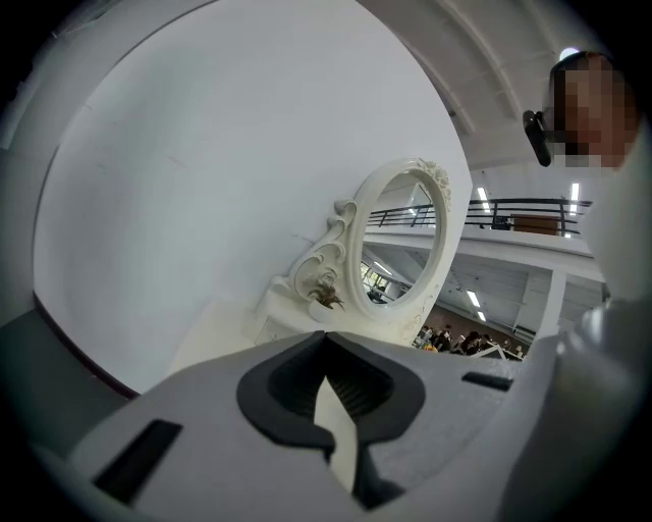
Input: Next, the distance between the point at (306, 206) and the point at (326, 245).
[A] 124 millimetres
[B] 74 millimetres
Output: A
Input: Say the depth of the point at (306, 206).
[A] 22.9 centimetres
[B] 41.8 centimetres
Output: B
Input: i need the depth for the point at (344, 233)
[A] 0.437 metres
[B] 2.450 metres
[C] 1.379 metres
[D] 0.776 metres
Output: A
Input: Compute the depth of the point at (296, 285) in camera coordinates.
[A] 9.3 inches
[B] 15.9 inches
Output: B
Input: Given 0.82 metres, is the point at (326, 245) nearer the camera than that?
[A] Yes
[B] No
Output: A
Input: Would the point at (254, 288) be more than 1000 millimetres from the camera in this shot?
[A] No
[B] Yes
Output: A
